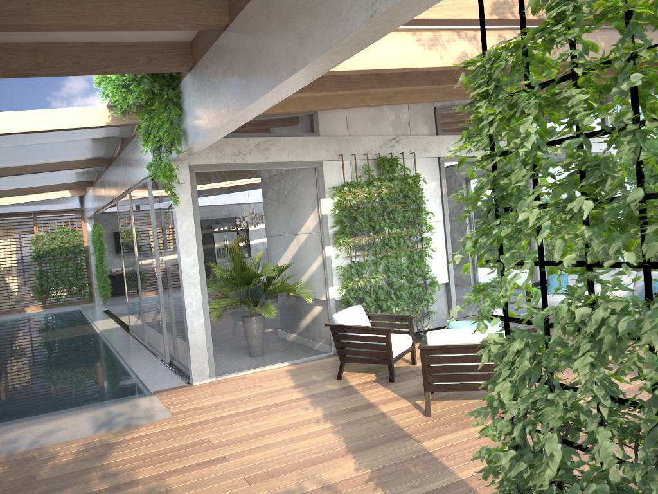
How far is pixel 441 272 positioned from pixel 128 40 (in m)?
5.41

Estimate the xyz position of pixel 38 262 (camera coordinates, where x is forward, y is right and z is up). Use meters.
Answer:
(18.03, -9.18, -0.48)

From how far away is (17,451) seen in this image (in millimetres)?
5145

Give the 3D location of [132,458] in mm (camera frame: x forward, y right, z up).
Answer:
(4689, -1621, -1742)

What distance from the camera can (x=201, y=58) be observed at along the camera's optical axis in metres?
5.31

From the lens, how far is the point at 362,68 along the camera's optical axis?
17.7ft

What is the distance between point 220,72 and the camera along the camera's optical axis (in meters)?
4.80

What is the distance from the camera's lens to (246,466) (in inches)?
171

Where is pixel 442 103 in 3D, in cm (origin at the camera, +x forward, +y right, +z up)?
(870, 173, 219)

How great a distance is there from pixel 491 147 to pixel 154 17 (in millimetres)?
3100

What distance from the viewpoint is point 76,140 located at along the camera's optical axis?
970cm

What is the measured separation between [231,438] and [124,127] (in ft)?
18.0

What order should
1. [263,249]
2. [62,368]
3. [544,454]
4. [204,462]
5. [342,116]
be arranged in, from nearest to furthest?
[544,454] → [204,462] → [263,249] → [342,116] → [62,368]

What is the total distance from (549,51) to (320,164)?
5848mm

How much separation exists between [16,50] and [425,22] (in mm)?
3452

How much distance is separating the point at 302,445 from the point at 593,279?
11.0 ft

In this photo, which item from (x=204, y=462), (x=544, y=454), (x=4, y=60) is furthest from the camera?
(x=4, y=60)

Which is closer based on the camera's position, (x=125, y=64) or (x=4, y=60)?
(x=4, y=60)

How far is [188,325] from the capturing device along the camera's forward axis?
6850 mm

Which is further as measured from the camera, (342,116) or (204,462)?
(342,116)

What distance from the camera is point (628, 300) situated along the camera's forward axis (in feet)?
5.80

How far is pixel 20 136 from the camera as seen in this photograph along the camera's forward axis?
8.00 meters
